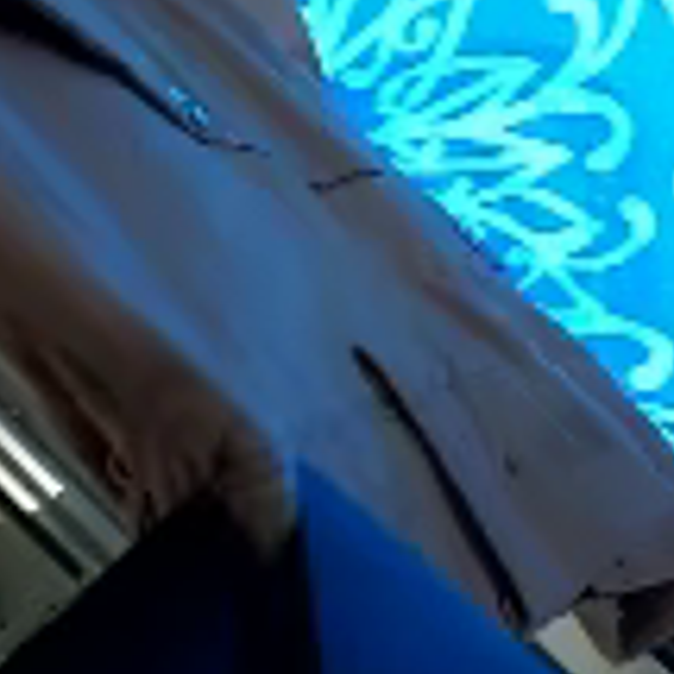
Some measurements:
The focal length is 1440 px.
From the lens, the spot at (651, 280) is about 19.9 inches away.
The scene depth at the spot at (425, 110) is 20.2 inches.
The spot at (570, 59) appears at a camera distance of 19.7 inches.
From where the picture was taken, the spot at (469, 129) is about 20.2 inches away.
From the lens, the spot at (601, 267) is about 20.1 inches away.
